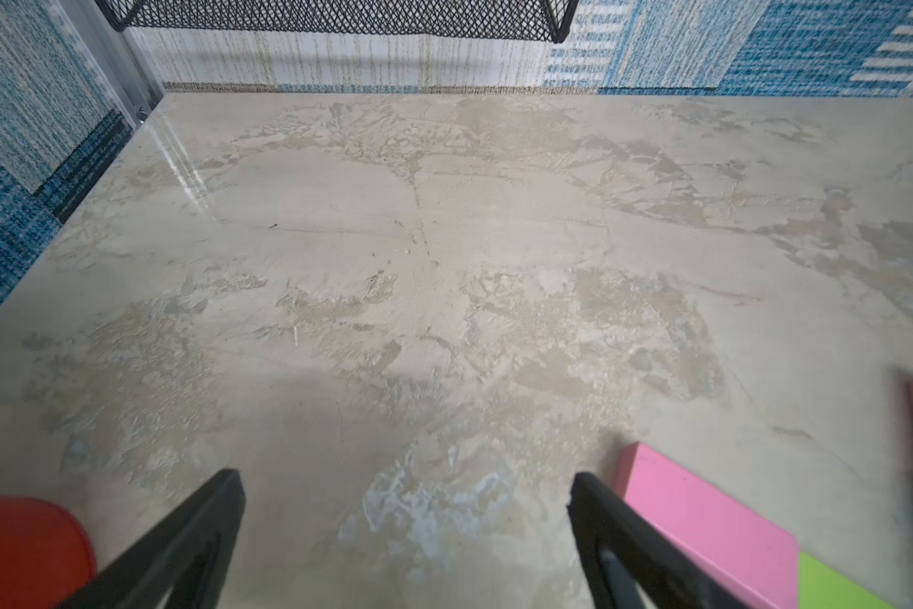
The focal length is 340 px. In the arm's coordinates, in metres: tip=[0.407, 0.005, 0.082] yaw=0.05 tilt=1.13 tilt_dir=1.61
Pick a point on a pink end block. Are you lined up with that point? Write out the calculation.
Pink end block: at (702, 521)
Spot straight below the gripper: (412, 518)
Gap right in the picture ≈ 0.110 m
Gap up in the picture ≈ -0.004 m
Picture right, in the arm's axes = (cos(yaw), sin(yaw)) = (cos(0.05), sin(0.05)) = (0.999, 0.050)
Picture up, in the arm's axes = (-sin(yaw), cos(yaw)) = (-0.050, 0.999)
Move = gap right × picture right + gap up × picture up = 0.110 × (0.999, 0.050) + (-0.004) × (-0.050, 0.999) = (0.110, 0.002) m
Goal = tip + move = (0.407, 0.005) + (0.110, 0.002) = (0.517, 0.007) m
Distance to move = √(0.110² + 0.002²) = 0.110 m
Lined up (within 0.02 m)? 0.110 ≥ 0.02, so no
